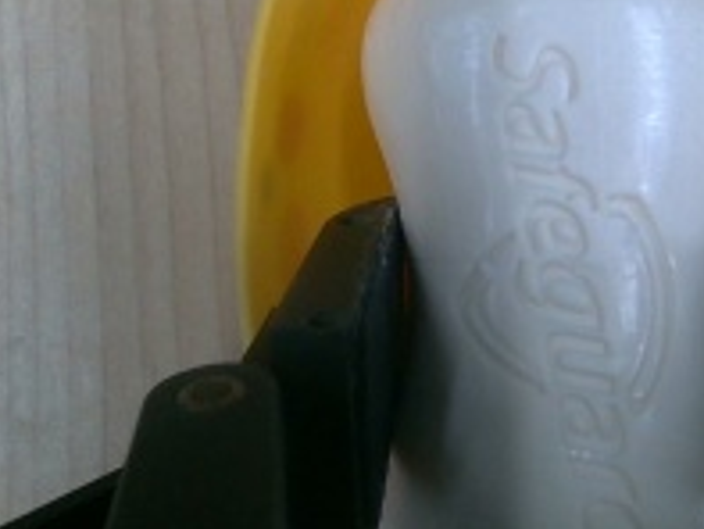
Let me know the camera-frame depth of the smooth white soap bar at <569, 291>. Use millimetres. approx. 76 mm
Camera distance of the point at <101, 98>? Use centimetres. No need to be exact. approx. 15 cm
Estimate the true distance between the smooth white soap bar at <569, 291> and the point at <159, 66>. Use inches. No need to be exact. approx. 4 in
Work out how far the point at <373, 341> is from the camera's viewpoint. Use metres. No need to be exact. approx. 0.08 m
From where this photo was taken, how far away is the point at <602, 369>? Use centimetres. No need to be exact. approx. 8 cm
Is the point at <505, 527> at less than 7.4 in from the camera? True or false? true
